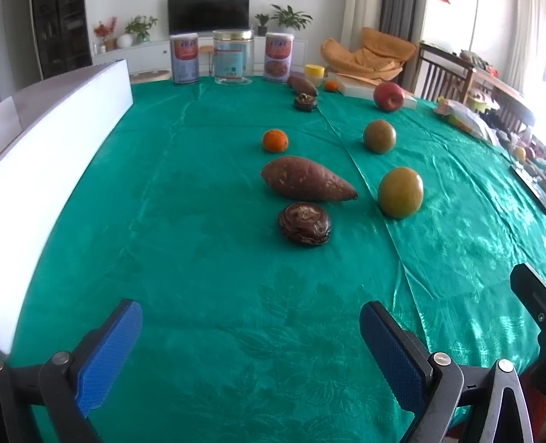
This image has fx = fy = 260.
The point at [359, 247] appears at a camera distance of 22 cm.
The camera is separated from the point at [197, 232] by 22 cm.
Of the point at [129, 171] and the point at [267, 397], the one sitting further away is the point at [129, 171].
